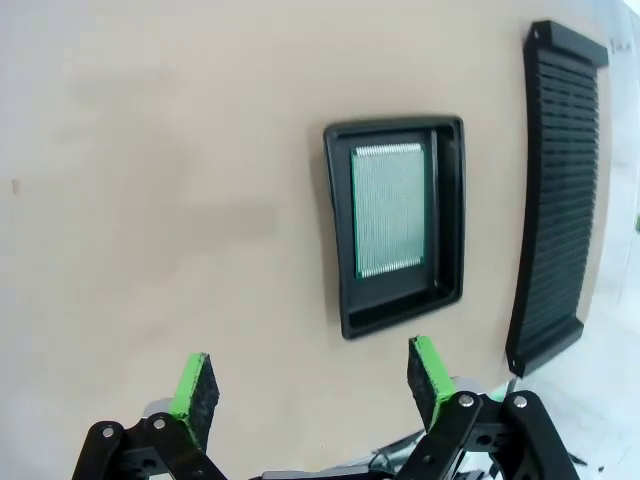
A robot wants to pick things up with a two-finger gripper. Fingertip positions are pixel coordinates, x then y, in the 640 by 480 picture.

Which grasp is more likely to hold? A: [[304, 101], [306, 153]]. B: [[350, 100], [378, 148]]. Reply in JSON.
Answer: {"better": "B", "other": "finger_hits_object"}

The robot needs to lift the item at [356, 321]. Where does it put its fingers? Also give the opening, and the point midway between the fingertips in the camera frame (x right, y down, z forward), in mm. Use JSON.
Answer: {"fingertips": [[380, 100], [382, 148]], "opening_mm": 42, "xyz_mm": [54, -104, 297]}

